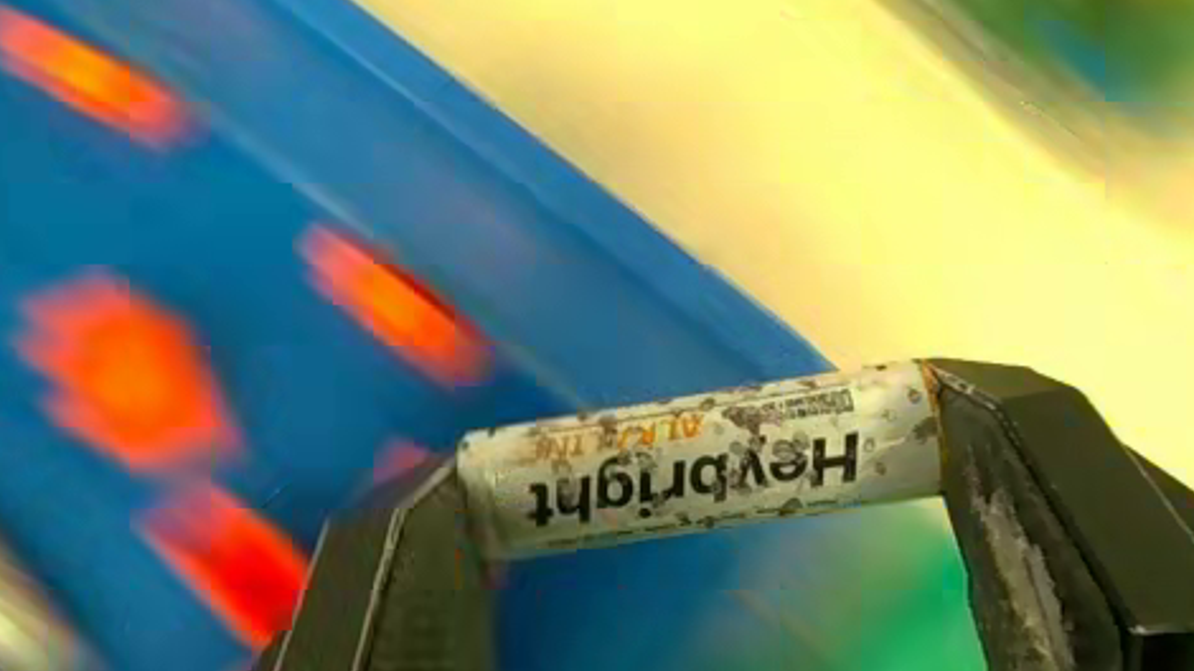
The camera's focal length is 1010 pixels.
depth of the battery near (824, 443) ... 3.8 inches
width across the battery near (824, 443) ... 0.5 inches
the battery near (824, 443) maximum length ... 1.8 inches
